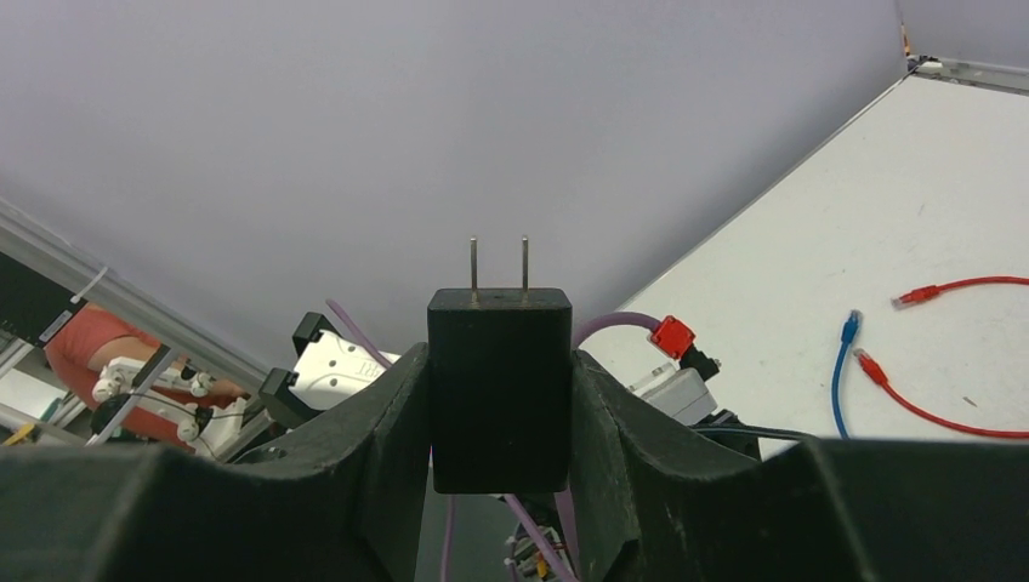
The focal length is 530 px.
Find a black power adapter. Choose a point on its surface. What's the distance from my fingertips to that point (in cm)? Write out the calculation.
Where the fingertips would meet: pixel (499, 355), depth ≈ 14.9 cm
Black power adapter: pixel (499, 388), depth ≈ 13.0 cm
Forward = object depth - fingertip depth = 13.0 - 14.9 = -1.9 cm
Right of the fingertips ≈ 0.0 cm
Down from the fingertips ≈ 0.6 cm
Total distance = sqrt(forward^2 + right^2 + down^2) = sqrt((-1.9)^2 + 0.0^2 + 0.6^2) = 2.0 cm
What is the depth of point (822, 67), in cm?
76.8
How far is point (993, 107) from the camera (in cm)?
65.3
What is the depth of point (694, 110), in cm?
74.6
